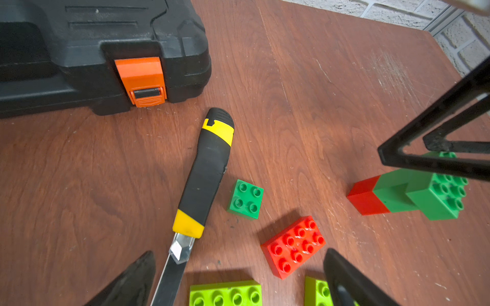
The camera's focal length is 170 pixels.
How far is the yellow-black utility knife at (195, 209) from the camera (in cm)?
17.0
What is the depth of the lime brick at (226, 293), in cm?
14.8
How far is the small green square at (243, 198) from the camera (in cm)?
18.7
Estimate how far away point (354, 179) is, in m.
0.25
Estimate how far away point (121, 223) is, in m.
0.16
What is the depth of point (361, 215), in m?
0.23
